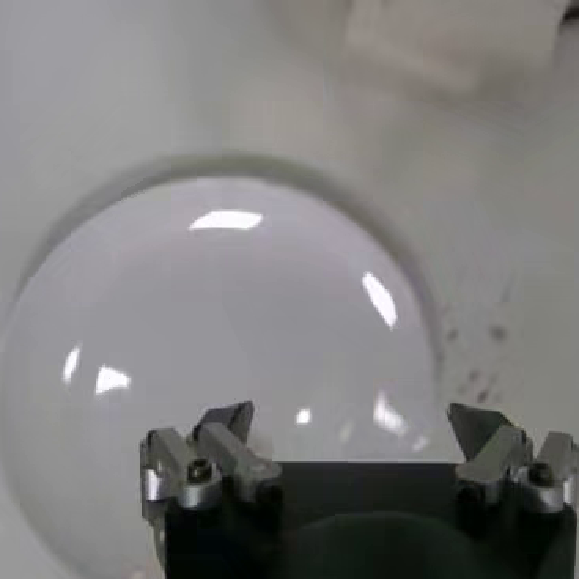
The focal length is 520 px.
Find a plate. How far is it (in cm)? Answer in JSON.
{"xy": [183, 315], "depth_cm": 38.3}
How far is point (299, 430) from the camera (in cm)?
40.6
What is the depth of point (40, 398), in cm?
36.0
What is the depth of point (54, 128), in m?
0.364
